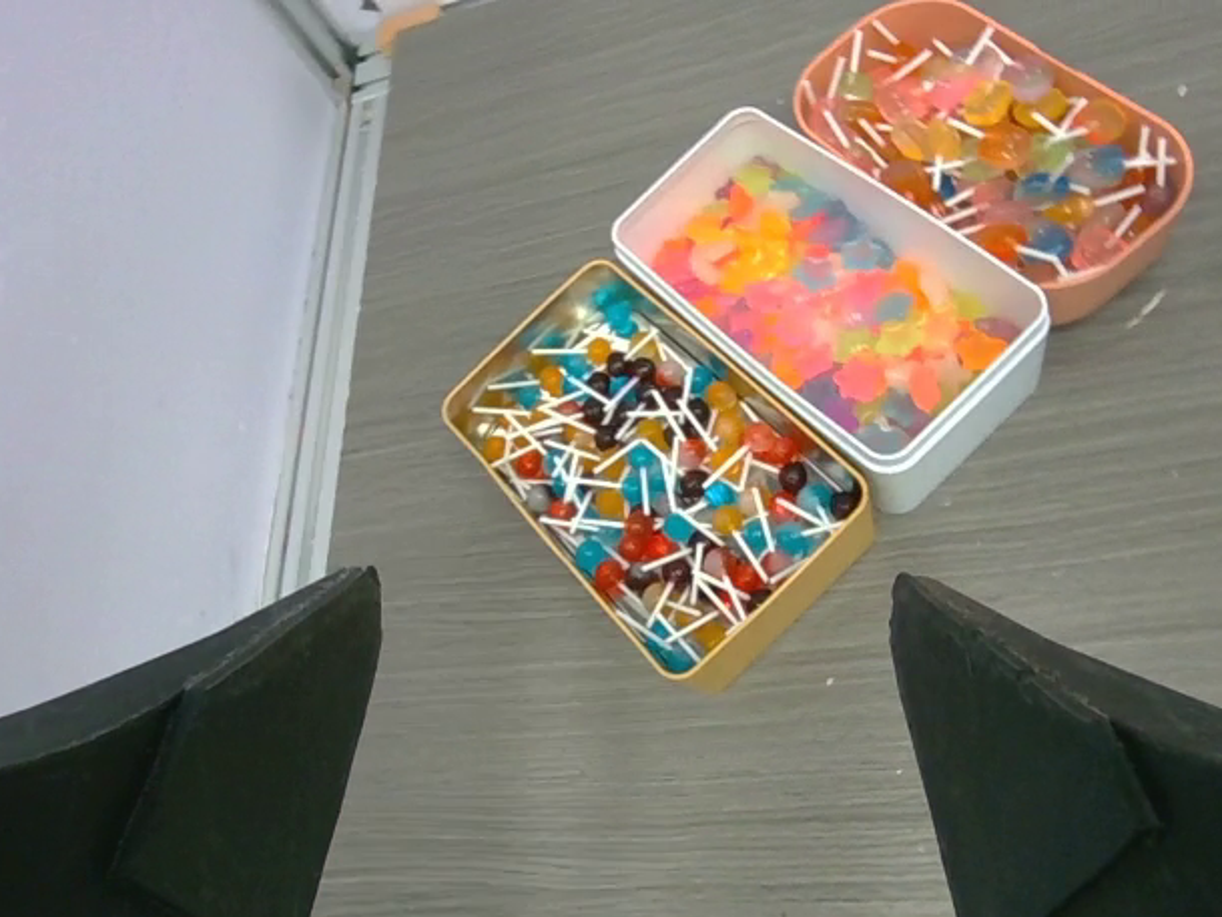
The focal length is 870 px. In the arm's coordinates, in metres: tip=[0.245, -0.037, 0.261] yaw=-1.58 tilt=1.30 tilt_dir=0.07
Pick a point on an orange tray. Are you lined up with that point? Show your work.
Orange tray: at (1088, 295)
Spot straight below the gripper: (810, 757)
Gap right in the image ≈ 0.141 m
Gap up in the image ≈ 0.187 m
Image right, in the arm's axes = (cos(yaw), sin(yaw)) = (cos(-1.58), sin(-1.58)) = (-0.009, -1.000)
Image up, in the arm's axes = (-sin(yaw), cos(yaw)) = (1.000, -0.009)
Move = gap right × image right + gap up × image up = 0.141 × (-0.009, -1.000) + 0.187 × (1.000, -0.009) = (0.186, -0.143) m
Goal = tip + move = (0.245, -0.037) + (0.186, -0.143) = (0.431, -0.180) m
Distance to move = √(0.186² + (-0.143)²) = 0.235 m
Lined up (within 0.02 m)? 0.235 ≥ 0.02, so no
